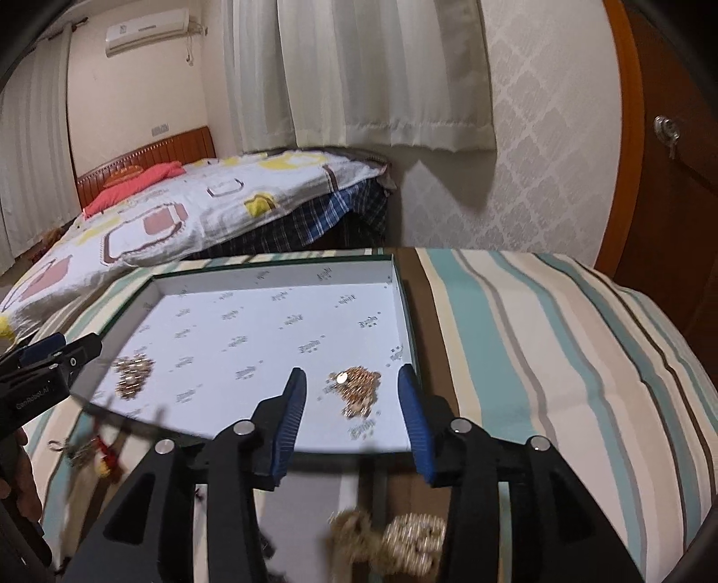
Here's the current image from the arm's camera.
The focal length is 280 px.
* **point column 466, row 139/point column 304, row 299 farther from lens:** Point column 466, row 139.
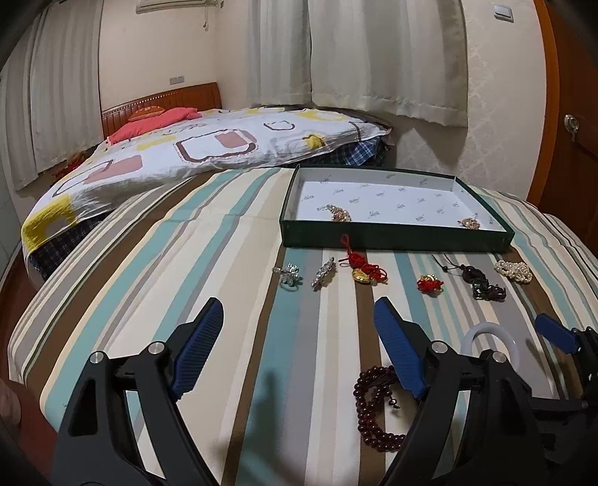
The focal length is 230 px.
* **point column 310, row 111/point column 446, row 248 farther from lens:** Point column 310, row 111.
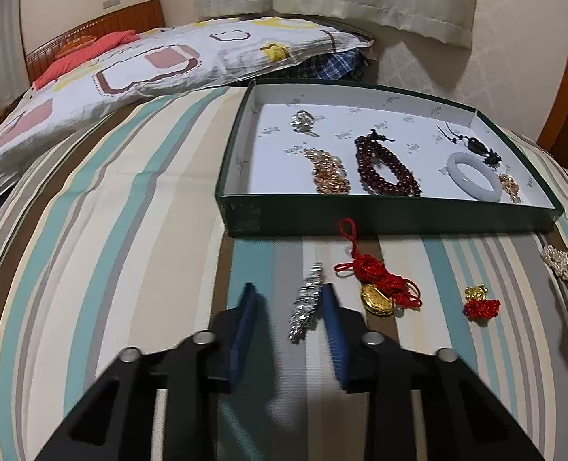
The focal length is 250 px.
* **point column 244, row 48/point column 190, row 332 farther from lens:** Point column 244, row 48.
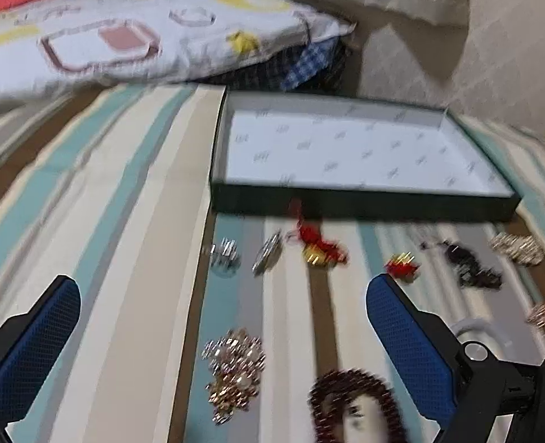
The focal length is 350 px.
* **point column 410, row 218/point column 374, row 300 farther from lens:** Point column 410, row 218.
